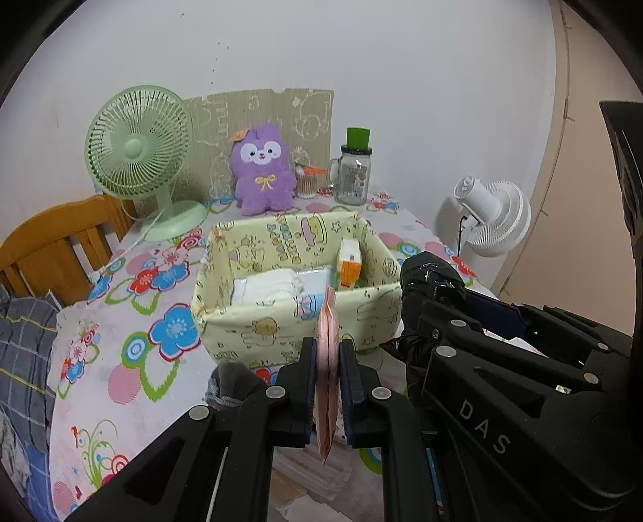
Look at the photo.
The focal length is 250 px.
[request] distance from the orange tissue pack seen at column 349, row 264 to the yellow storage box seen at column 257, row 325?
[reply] about 12 cm
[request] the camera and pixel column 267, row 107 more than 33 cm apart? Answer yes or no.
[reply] yes
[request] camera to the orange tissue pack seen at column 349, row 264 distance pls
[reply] about 27 cm
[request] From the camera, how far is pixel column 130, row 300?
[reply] about 30 cm
